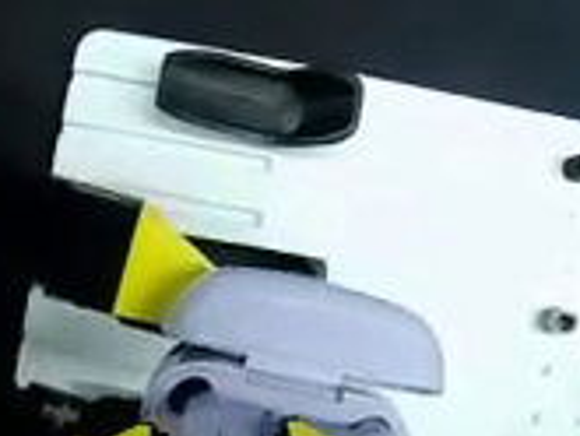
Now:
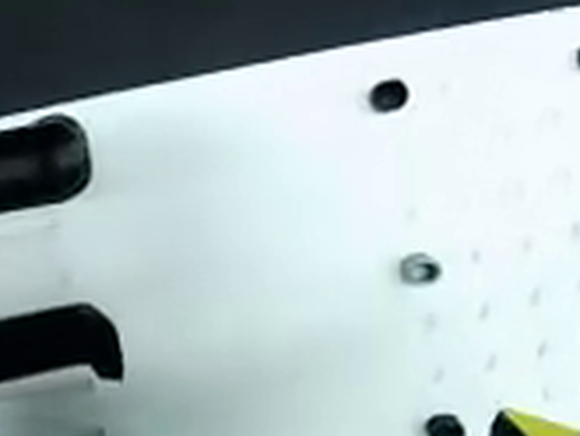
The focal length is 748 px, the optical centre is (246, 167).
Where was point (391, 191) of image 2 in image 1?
[557, 246]
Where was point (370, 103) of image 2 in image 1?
[563, 169]
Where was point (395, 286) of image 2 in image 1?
[531, 328]
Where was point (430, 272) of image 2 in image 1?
[563, 325]
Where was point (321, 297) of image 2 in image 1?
[471, 316]
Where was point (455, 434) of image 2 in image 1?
out of view
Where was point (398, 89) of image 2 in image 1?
out of view
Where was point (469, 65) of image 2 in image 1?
out of view
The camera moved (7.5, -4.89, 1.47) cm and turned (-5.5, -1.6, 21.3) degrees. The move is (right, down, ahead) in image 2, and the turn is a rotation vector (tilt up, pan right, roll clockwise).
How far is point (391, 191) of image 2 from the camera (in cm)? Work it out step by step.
Match in image 1: (557, 246)
Lens distortion: too large to triangulate
Depth ≈ 25.1 cm
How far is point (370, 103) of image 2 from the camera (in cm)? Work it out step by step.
Match in image 1: (563, 169)
Lens distortion: too large to triangulate
Depth ≈ 25.0 cm
